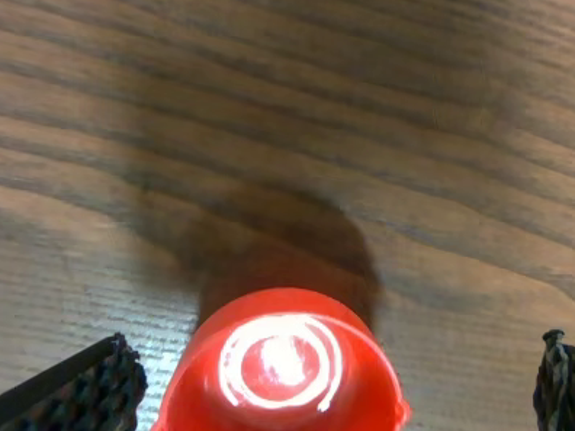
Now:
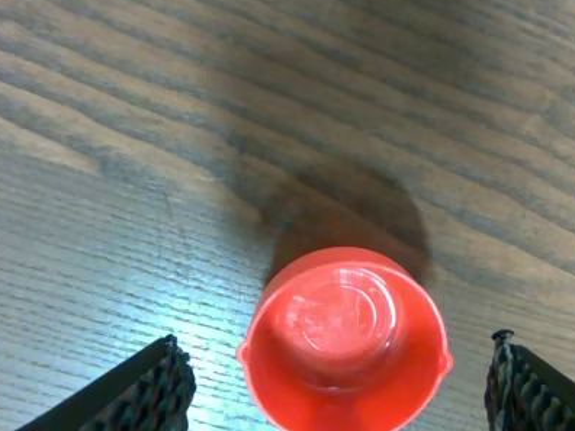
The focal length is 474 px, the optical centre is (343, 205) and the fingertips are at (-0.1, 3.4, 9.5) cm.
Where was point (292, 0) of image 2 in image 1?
[183, 7]
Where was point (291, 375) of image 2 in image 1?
out of view
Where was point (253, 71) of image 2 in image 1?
[146, 94]
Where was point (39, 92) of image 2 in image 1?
out of view
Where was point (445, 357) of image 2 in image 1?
[400, 407]
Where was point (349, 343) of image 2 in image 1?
[291, 395]
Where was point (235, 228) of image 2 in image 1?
[149, 278]
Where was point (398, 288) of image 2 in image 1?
[339, 331]
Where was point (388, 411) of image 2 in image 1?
out of view
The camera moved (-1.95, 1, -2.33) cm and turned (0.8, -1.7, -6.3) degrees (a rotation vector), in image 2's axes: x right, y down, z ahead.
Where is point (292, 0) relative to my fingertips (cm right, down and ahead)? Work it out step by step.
Same point in image 1: (183, 7)
Lens distortion: small
With the camera's turn undone = (183, 7) rotated by (-0.8, 1.7, 6.3) degrees = (221, 1)
Disparity in x = 221 − 292 = -71 px
Pixels from centre = 221 − 343 = -122 px
Depth = (focal length × move right − pixels from centre × move ahead) / disparity = (474 × (-1.95) − (-122) × (-2.33)) / (-71) = (-924.3 − 284.26) / (-71) = -1208.56 / (-71) = 17.0 cm
Right of the camera = (x − centre x) × depth / focal length = (292 − 343) × 17.0 / 474 = -1.8 cm
Down from the camera = (y − centre y) × depth / focal length = (0 − 205) × 17.0 / 474 = -7.4 cm
Offset = (right, down, depth) − fingertips = (-1.8, -7.4, 17.0) − (-0.1, 3.4, 9.5) = (-1.7, -10.8, 7.5) cm
Would the fingertips close on that exact spot? no
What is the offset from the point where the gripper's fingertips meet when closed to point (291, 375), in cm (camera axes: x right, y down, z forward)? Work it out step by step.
Same point in image 1: out of view, so can't triangulate
Depth by eye ≈ 16.8 cm
Right of the camera = (x − centre x) × depth / focal length = (291 − 343) × 16.8 / 474 = -1.8 cm
Down from the camera = (y − centre y) × depth / focal length = (375 − 205) × 16.8 / 474 = 6.0 cm
Offset = (right, down, depth) − fingertips = (-1.8, 6.0, 16.8) − (-0.1, 3.4, 9.5) = (-1.7, 2.6, 7.3) cm
Would the fingertips close on that exact spot? no
